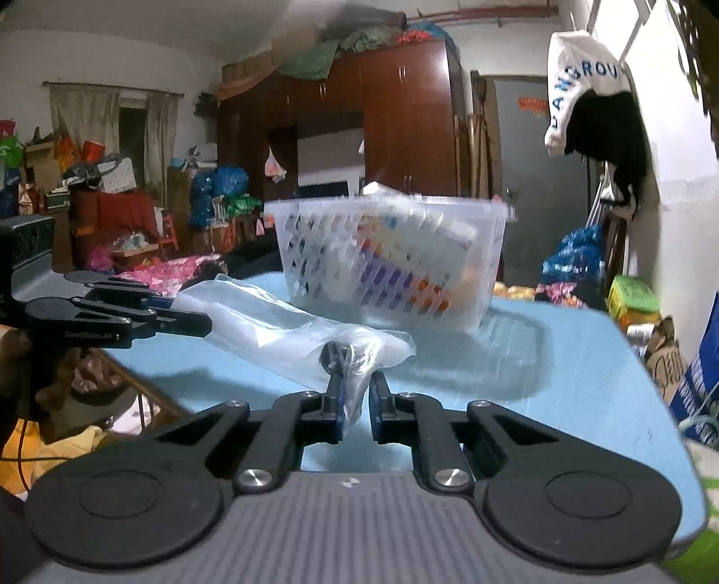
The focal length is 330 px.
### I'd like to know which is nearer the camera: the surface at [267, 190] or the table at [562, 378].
The table at [562, 378].

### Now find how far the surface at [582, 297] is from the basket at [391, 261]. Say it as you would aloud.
One hundred nine centimetres.

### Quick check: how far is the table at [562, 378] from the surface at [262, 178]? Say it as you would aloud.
Three hundred forty centimetres.

